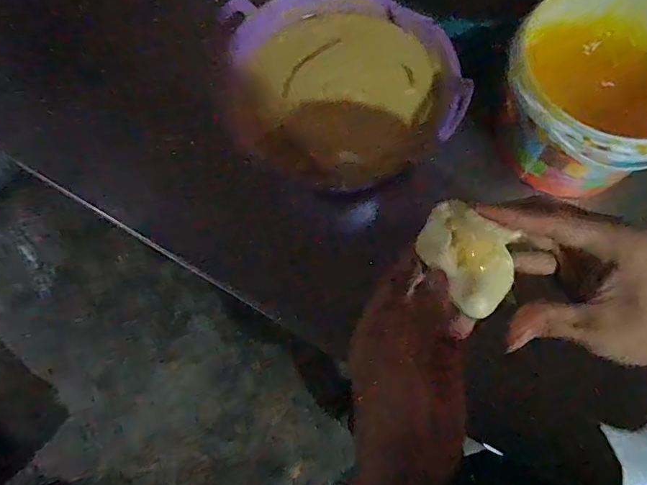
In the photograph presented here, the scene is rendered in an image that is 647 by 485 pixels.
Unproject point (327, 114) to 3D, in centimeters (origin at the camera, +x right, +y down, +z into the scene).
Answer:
(0.5, -15.9, 55.4)

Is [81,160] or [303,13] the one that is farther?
[303,13]

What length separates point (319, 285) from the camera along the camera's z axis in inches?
22.20

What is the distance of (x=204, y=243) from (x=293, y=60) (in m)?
0.264

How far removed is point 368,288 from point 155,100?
32.4 cm

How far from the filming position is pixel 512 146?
584 mm

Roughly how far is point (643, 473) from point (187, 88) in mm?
666

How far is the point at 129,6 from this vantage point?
482 millimetres

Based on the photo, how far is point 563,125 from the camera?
445 mm

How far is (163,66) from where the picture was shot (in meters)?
0.511

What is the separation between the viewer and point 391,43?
57.6 cm

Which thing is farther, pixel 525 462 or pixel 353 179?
pixel 353 179

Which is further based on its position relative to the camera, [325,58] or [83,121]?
[325,58]

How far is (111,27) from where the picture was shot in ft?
1.547

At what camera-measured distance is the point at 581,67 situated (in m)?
0.553

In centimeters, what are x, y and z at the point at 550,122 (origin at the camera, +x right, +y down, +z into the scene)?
(24.2, -12.7, 45.1)

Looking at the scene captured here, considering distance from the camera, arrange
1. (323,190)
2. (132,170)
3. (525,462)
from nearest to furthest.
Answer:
(525,462)
(132,170)
(323,190)

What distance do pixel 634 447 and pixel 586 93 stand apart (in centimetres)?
43.3

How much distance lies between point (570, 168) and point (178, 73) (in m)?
0.481

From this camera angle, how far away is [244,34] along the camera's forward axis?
56.3cm

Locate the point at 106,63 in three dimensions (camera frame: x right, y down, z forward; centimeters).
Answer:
(-21.5, -18.0, 46.9)

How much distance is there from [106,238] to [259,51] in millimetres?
295

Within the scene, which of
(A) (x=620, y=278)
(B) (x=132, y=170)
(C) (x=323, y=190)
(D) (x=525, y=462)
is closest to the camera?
(A) (x=620, y=278)
